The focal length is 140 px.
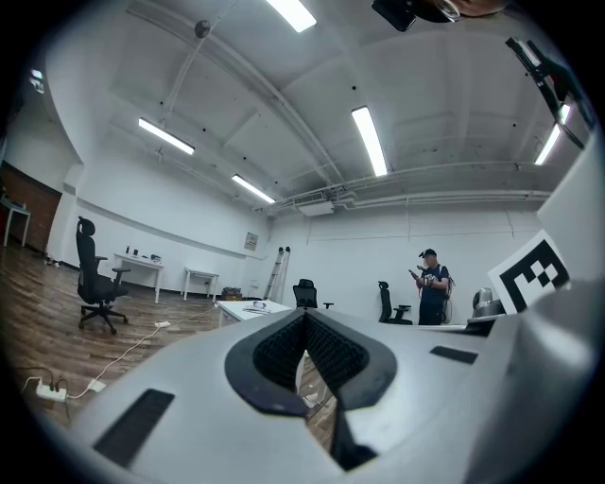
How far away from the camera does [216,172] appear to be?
3126 mm

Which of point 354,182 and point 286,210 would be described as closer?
point 354,182

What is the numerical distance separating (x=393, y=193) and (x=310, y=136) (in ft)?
6.945

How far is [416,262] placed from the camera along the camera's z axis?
2.391 m

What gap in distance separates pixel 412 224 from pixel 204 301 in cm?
512.0

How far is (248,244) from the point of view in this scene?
441.9 centimetres

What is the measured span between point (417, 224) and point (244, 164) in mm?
4030

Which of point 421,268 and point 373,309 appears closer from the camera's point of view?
point 421,268

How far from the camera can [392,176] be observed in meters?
2.524

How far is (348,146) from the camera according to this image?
2.386 metres

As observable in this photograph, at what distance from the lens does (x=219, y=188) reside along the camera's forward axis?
11.432 ft

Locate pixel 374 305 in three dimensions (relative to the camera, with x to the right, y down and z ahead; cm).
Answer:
(146.1, 131.7, 260.6)

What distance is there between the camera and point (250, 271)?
4.457m

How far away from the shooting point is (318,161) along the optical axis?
269.1 centimetres

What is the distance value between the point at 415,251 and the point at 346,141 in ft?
8.358

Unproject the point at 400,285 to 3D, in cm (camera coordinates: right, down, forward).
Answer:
(191.5, 87.7, 244.5)

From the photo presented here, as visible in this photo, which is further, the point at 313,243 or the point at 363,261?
the point at 313,243

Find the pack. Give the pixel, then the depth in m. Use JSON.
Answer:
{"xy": [252, 307], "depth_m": 1.019}
